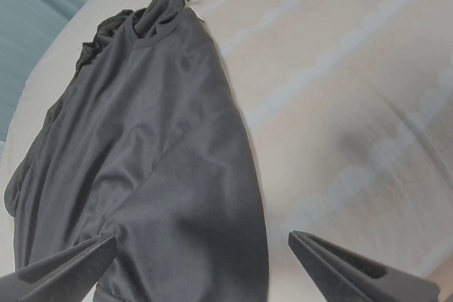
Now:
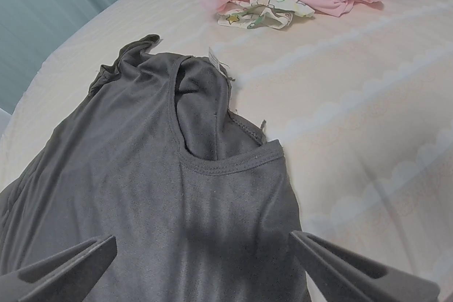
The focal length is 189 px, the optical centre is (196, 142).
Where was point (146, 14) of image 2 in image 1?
[112, 4]
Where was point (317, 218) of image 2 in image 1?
[277, 89]
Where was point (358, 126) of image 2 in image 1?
[299, 16]
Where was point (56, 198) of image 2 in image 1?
[57, 172]
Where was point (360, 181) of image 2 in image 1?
[309, 52]
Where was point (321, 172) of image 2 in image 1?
[272, 56]
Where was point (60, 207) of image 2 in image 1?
[60, 178]
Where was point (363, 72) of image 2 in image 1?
out of view
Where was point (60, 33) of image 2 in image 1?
[36, 50]
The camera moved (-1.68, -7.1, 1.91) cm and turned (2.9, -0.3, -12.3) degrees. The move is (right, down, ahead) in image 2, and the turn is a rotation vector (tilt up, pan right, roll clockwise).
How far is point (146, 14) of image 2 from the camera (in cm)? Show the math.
Match in image 1: (112, 4)
Lens distortion: too large to triangulate
Estimated depth ≈ 46.2 cm
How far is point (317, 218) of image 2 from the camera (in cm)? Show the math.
Match in image 1: (277, 89)
Lens distortion: too large to triangulate
Estimated depth ≈ 11.3 cm
